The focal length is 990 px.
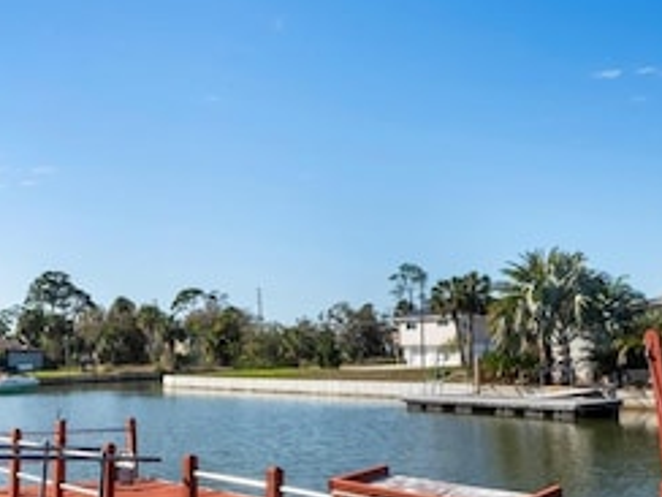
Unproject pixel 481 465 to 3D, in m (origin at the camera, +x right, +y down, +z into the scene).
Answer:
(3.93, 5.83, 26.88)

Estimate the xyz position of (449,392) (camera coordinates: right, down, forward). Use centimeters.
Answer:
(551, 701, 4863)

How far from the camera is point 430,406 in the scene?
46887 mm

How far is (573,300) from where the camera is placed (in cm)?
5120

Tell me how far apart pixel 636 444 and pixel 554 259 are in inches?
859

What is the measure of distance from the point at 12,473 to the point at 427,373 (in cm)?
5623

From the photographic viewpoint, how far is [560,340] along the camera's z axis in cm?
5246

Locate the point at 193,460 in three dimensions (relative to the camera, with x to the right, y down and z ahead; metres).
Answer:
(-1.35, 2.10, 9.57)

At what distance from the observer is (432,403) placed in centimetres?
4654

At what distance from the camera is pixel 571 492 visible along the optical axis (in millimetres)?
21123

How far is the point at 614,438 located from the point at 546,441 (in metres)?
2.26

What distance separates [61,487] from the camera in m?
12.5

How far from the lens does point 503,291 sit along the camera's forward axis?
54.4 meters

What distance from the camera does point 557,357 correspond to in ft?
172

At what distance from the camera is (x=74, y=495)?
43.6 feet
